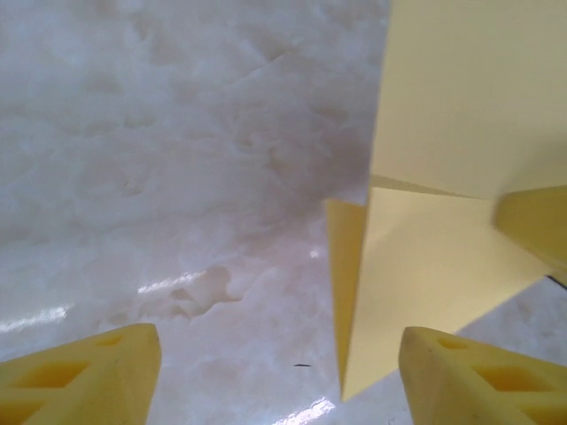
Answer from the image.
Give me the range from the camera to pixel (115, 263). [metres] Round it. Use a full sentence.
The camera sees pixel (115, 263) at a depth of 0.20 metres.

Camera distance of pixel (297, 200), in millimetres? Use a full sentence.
The estimated depth of pixel (297, 200) from the camera is 263 millimetres.

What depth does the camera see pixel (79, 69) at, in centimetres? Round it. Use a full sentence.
Relative to the camera, pixel (79, 69) sits at a depth of 21 centimetres.

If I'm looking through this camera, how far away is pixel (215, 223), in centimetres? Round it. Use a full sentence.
Pixel (215, 223) is at a depth of 23 centimetres.

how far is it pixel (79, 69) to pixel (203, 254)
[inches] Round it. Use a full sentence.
Pixel (79, 69) and pixel (203, 254) are 5 inches apart.

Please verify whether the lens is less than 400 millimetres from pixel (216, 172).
Yes.

